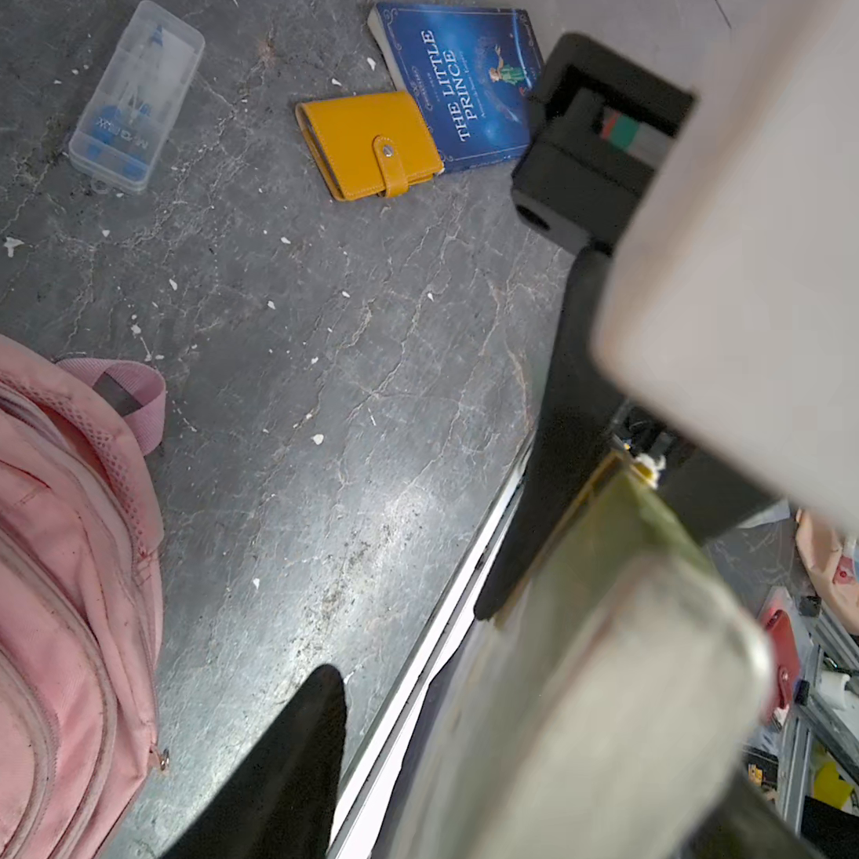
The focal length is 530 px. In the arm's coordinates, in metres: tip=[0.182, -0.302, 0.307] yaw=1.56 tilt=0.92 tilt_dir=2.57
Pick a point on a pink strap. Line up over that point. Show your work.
Pink strap: pixel (138, 376)
Spot straight below the gripper: (209, 606)
Gap right in the image ≈ -0.056 m
Gap up in the image ≈ 0.127 m
Image right, in the arm's axes = (cos(yaw), sin(yaw)) = (cos(1.56), sin(1.56)) = (0.011, 1.000)
Image up, in the arm's axes = (-sin(yaw), cos(yaw)) = (-1.000, 0.011)
Move = gap right × image right + gap up × image up = -0.056 × (0.011, 1.000) + 0.127 × (-1.000, 0.011) = (-0.128, -0.055) m
Goal = tip + move = (0.182, -0.302) + (-0.128, -0.055) = (0.054, -0.357) m
Length of the move = √((-0.128)² + (-0.055)²) = 0.139 m
Lined up to begin with (within 0.02 m)? 0.139 ≥ 0.02, so no
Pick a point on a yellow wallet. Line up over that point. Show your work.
Yellow wallet: pixel (368, 135)
Spot straight below the gripper: (209, 606)
Gap right in the image ≈ 0.072 m
Gap up in the image ≈ 0.343 m
Image right, in the arm's axes = (cos(yaw), sin(yaw)) = (cos(1.56), sin(1.56)) = (0.011, 1.000)
Image up, in the arm's axes = (-sin(yaw), cos(yaw)) = (-1.000, 0.011)
Move = gap right × image right + gap up × image up = 0.072 × (0.011, 1.000) + 0.343 × (-1.000, 0.011) = (-0.342, 0.076) m
Goal = tip + move = (0.182, -0.302) + (-0.342, 0.076) = (-0.160, -0.226) m
Length of the move = √((-0.342)² + 0.076²) = 0.350 m
Lined up to begin with (within 0.02 m)? 0.350 ≥ 0.02, so no
